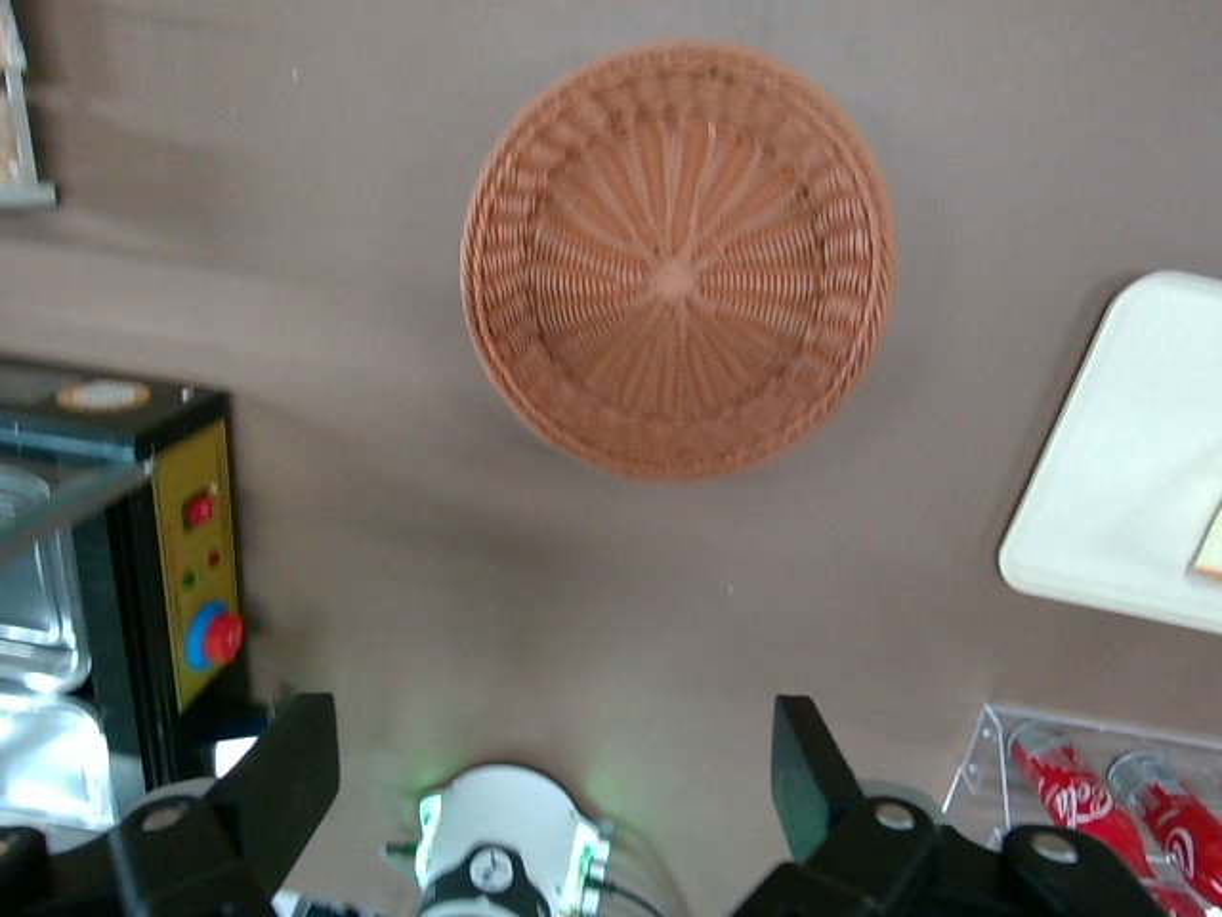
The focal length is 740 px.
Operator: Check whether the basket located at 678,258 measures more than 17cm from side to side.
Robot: yes
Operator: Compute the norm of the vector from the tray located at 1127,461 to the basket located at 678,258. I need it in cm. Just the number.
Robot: 38.8
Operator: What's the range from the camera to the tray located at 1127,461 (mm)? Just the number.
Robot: 578
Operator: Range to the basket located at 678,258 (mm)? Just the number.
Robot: 541
